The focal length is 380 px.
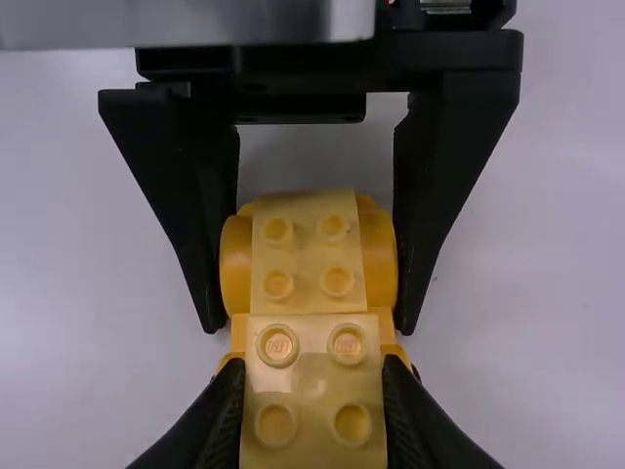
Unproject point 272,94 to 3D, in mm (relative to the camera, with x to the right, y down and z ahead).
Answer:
(-12, -43, 112)

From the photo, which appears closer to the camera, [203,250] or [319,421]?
[319,421]

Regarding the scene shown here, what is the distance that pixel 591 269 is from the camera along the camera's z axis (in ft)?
0.47

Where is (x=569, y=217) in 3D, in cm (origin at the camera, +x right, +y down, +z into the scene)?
(10.3, -0.9, 15.3)

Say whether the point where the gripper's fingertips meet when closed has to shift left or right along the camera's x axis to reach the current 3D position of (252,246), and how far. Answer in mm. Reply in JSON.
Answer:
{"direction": "left", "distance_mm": 19}

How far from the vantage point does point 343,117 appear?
0.422 feet

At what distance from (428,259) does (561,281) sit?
0.07 m

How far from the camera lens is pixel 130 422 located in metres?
0.13

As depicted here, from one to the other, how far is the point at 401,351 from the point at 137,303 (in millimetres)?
101

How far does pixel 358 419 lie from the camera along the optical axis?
85 millimetres

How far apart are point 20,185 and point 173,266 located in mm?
88

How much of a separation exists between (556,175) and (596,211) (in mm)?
21

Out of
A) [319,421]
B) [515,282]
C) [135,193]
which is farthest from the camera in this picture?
[135,193]

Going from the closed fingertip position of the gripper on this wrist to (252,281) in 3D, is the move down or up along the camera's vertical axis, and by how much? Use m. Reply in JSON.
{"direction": "up", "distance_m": 0.023}

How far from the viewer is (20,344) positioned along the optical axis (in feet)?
0.46

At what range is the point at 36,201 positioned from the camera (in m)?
0.17

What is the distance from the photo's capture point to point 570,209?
0.506ft

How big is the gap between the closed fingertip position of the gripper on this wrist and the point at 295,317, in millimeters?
16

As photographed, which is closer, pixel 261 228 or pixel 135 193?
pixel 261 228

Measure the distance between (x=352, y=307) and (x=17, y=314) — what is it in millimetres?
133

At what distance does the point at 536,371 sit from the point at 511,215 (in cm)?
6.0

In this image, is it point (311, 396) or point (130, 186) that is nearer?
point (311, 396)

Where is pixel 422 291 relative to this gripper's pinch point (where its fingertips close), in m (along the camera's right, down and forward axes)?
(0.032, -0.019, 0.022)

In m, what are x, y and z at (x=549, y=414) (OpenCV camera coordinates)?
(0.076, 0.057, 0.123)

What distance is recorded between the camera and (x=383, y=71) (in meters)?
0.09

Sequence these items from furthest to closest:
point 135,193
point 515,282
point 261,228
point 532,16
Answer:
1. point 532,16
2. point 135,193
3. point 515,282
4. point 261,228

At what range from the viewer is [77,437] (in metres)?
0.13
